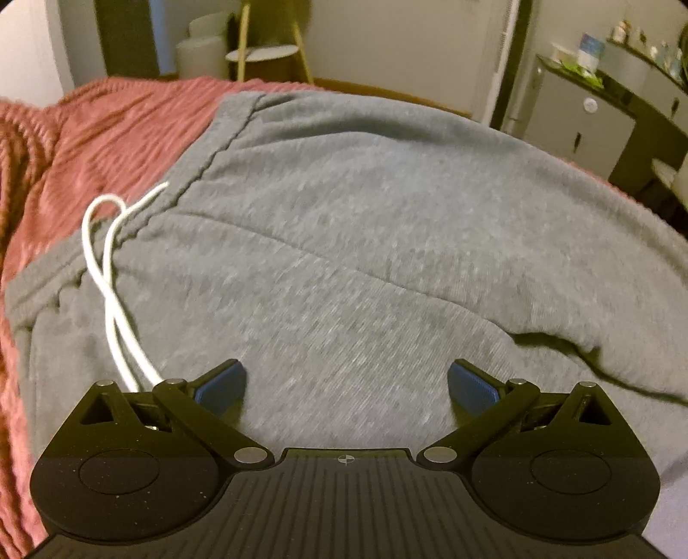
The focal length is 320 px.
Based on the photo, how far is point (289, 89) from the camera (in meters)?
0.422

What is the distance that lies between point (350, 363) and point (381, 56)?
183.1cm

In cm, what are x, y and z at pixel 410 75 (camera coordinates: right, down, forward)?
(33.3, -113.9, 145.2)

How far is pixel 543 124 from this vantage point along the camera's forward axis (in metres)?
1.014

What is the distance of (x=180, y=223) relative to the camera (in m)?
0.193

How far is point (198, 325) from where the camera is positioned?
0.514ft

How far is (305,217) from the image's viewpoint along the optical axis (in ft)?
0.656

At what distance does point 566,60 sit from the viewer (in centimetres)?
90.1

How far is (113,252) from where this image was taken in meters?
0.176

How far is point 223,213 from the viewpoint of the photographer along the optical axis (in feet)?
0.664

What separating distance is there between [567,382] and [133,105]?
0.676 m

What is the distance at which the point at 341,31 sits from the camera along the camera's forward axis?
1391mm

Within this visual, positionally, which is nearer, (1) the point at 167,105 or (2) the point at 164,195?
(2) the point at 164,195

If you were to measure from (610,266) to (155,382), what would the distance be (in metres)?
0.347

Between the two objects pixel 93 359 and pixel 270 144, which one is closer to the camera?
pixel 93 359

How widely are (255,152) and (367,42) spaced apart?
169.8 centimetres

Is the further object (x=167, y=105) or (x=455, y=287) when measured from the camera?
(x=167, y=105)

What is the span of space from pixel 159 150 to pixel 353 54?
5.538 ft

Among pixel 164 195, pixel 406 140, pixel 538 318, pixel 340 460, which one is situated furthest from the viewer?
pixel 406 140

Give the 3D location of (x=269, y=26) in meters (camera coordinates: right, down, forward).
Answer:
(-0.468, -1.557, 1.427)

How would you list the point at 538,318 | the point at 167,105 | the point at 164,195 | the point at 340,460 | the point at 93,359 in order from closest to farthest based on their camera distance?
the point at 340,460 < the point at 93,359 < the point at 538,318 < the point at 164,195 < the point at 167,105

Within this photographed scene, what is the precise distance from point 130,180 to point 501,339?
0.334m

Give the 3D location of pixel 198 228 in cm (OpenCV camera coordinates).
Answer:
(-9.6, -3.9, 19.1)
